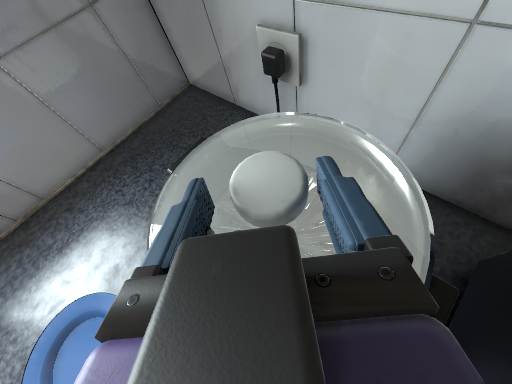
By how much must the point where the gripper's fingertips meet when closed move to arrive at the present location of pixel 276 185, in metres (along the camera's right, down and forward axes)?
(0.010, 0.001, -0.012)

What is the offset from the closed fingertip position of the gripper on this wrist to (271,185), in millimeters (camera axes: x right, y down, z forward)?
(6, 1, -11)

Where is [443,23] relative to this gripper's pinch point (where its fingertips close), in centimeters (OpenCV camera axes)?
(17.9, -15.9, 5.7)

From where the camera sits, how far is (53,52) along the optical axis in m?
0.427

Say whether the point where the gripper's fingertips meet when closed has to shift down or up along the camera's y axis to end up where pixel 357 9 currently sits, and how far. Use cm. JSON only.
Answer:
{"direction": "up", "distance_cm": 20.4}

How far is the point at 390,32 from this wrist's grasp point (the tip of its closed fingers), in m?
0.245

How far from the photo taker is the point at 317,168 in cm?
14.5

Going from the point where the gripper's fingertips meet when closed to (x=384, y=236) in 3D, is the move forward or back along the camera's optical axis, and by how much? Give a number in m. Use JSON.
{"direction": "back", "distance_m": 0.076}

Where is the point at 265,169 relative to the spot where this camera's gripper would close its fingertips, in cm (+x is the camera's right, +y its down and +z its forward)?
(0.3, -1.0, -0.4)

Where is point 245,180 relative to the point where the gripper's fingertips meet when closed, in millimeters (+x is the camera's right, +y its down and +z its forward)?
(-11, -2, -6)

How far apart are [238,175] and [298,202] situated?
0.152ft

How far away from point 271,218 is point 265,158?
4.6cm

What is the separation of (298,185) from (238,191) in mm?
40

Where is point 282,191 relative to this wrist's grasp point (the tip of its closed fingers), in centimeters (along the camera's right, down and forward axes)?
(1.3, 0.5, -1.5)

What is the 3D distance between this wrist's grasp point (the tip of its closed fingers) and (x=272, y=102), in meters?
0.375

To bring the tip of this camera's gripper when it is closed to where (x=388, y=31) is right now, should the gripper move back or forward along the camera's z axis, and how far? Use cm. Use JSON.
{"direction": "forward", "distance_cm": 9.0}

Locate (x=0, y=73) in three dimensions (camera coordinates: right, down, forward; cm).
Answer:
(-45.4, -21.1, 39.1)

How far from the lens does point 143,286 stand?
0.076m

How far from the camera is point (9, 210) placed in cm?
50.0

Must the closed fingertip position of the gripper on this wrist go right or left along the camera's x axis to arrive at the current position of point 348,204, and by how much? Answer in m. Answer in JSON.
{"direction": "right", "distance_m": 0.039}
